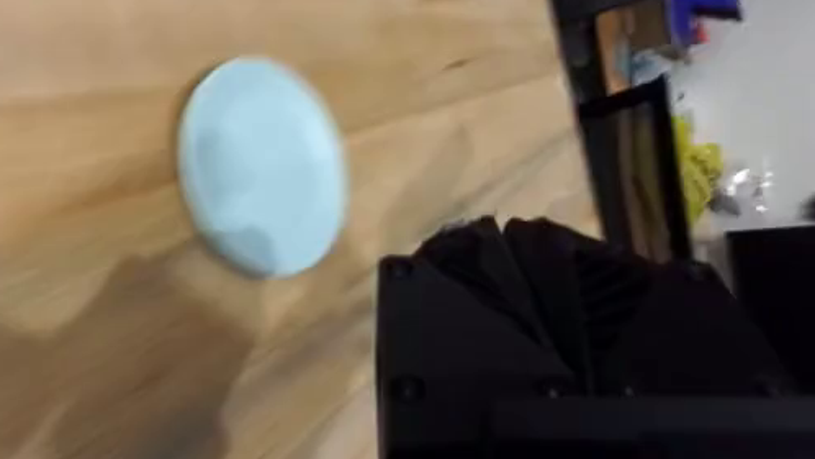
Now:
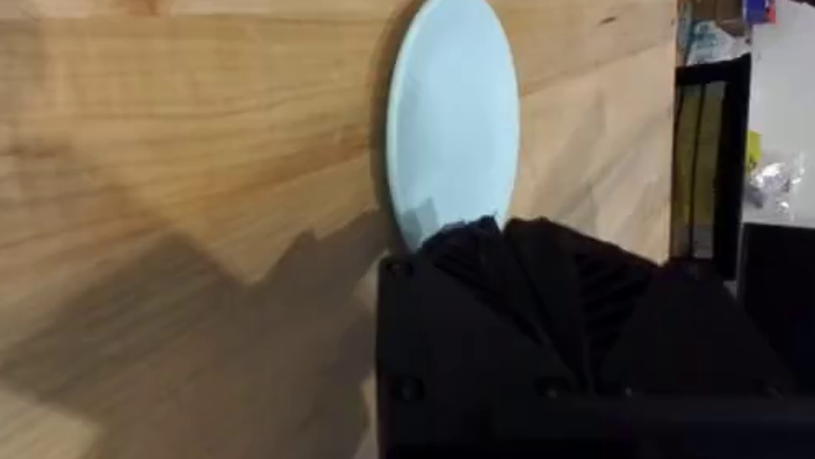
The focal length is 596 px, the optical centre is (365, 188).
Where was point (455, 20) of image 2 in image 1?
[247, 82]
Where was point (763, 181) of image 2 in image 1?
[734, 188]
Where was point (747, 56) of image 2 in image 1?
[661, 78]
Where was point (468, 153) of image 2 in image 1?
[285, 181]
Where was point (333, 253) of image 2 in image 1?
[146, 261]
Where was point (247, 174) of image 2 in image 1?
[52, 205]
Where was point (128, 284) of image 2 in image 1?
out of view
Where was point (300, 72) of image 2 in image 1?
[94, 133]
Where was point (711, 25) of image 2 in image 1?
[650, 52]
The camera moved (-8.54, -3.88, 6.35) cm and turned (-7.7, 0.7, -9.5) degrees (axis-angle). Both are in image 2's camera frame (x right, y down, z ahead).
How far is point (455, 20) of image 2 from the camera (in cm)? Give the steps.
Match in image 1: (247, 82)
Lens distortion: small
With the camera's turn undone = (247, 82) rotated by (7.7, -0.7, 9.5) degrees = (262, -23)
Disparity in x = 262 − 455 = -193 px
Pixels from centre = 262 − 365 = -103 px
Depth = (focal length × move right − pixels from centre × move ahead) ÷ disparity = (596 × (-8.54) − (-103) × 6.35) ÷ (-193) = (-5089.84 − (-654.05)) ÷ (-193) = -4435.79 ÷ (-193) = 23.0 cm
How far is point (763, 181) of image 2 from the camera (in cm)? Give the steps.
Match in image 1: (734, 188)
Lens distortion: small
With the camera's turn undone = (734, 188) rotated by (7.7, -0.7, 9.5) degrees = (726, 168)
Disparity in x = 726 − 763 = -37 px
Pixels from centre = 726 − 365 = 361 px
Depth = (focal length × move right − pixels from centre × move ahead) ÷ disparity = (596 × (-8.54) − 361 × 6.35) ÷ (-37) = (-5089.84 − 2292.35) ÷ (-37) = -7382.19 ÷ (-37) = 199.5 cm
